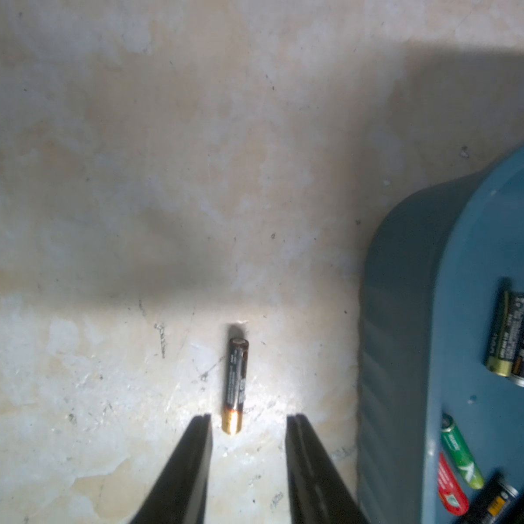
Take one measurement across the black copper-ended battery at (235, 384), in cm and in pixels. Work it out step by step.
Actual size: about 4.5 cm
Edge pixels: (230, 434), (240, 337)
Size in pixels = sqrt((240 - 230)^2 + (434 - 337)^2) = 98 px
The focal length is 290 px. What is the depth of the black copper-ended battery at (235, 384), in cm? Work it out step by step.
Depth = focal length * actual size / size in pixels = 290 * 4.5 / 98 = 13.3 cm
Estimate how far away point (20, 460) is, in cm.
13.9
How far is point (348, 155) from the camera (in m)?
0.144
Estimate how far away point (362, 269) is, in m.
0.152
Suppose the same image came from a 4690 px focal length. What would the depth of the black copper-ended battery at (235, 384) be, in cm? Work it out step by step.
Depth = focal length * actual size / size in pixels = 4690 * 4.5 / 98 = 215.4 cm
